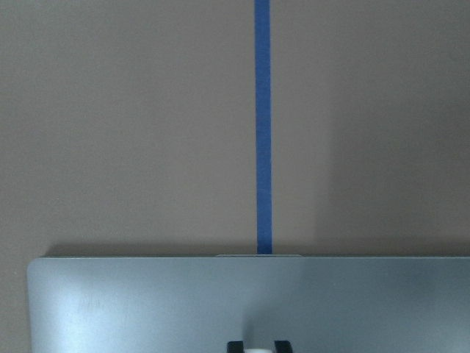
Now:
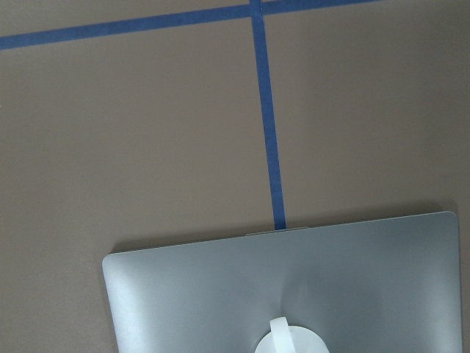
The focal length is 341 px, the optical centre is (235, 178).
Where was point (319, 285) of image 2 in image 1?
[306, 334]
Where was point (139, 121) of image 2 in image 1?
[100, 93]
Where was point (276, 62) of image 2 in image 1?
[282, 37]
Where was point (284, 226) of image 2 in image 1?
[269, 249]
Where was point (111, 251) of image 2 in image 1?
[41, 254]
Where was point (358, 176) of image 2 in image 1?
[372, 197]
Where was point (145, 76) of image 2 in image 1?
[115, 37]
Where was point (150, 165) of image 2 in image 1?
[107, 149]
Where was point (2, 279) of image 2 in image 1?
out of view
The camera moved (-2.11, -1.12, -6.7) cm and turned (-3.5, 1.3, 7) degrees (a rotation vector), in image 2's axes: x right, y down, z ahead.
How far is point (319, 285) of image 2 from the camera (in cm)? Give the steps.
In image 1: (306, 334)
Lens distortion: small
With the camera's turn undone = (306, 334) rotated by (3.5, -1.3, -7) degrees = (313, 300)
Parallax in y = 300 - 285 = 15 px
Pixels from centre = 300 - 178 = 122 px
Depth = (focal length · move down - pixels from centre · move ahead) / parallax = (341 · (-1.12) - 122 · (-6.7)) / 15 = (-381.92 - (-817.4)) / 15 = 435.48 / 15 = 29.0 cm
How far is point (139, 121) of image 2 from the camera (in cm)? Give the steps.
In image 1: (100, 93)
Lens distortion: small
With the camera's turn undone = (100, 93) rotated by (3.5, -1.3, -7) degrees = (78, 88)
Parallax in x = 78 - 139 = -61 px
Pixels from centre = 78 - 235 = -157 px
Depth = (focal length · move right - pixels from centre · move ahead) / parallax = (341 · (-2.11) - (-157) · (-6.7)) / (-61) = (-719.51 - 1051.9) / (-61) = -1771.41 / (-61) = 29.0 cm
